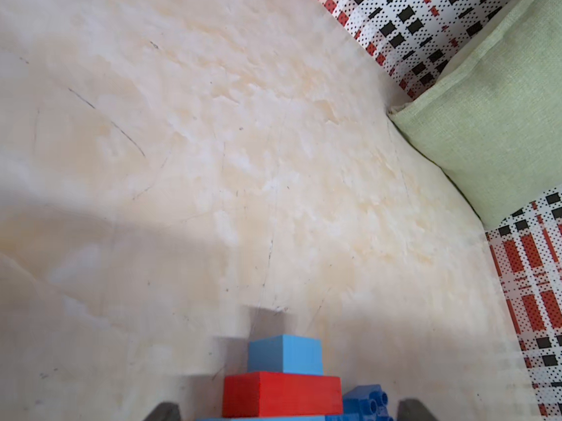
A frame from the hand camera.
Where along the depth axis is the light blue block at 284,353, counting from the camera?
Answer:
Somewhere near 182 mm.
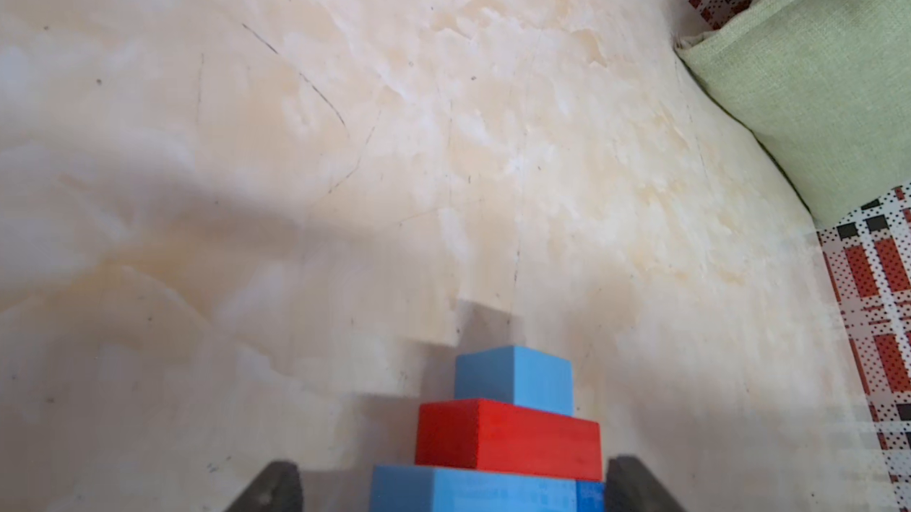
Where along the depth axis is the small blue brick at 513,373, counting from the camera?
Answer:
Somewhere near 170 mm.
